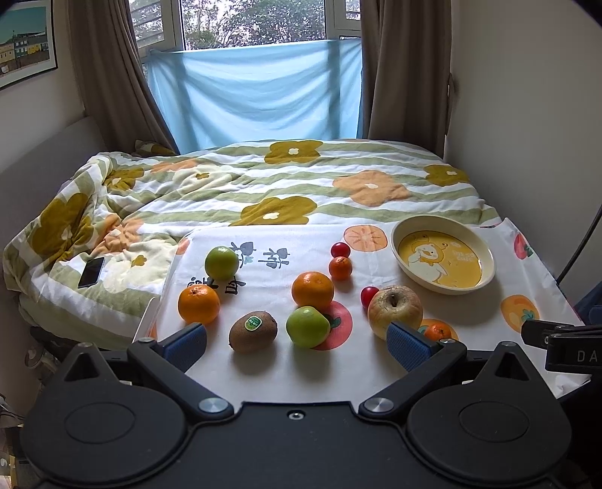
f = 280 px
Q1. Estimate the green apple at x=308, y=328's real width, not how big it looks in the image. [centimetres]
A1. Approx. 5 cm

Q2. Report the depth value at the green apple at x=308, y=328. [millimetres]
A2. Approx. 326 mm

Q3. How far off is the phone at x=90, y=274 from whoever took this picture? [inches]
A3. Approx. 29 in

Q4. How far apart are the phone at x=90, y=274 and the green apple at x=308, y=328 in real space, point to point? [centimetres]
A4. Approx. 79 cm

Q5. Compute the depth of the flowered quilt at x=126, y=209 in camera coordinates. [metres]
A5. Approx. 1.00 m

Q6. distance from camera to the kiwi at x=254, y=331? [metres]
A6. Approx. 0.33 m

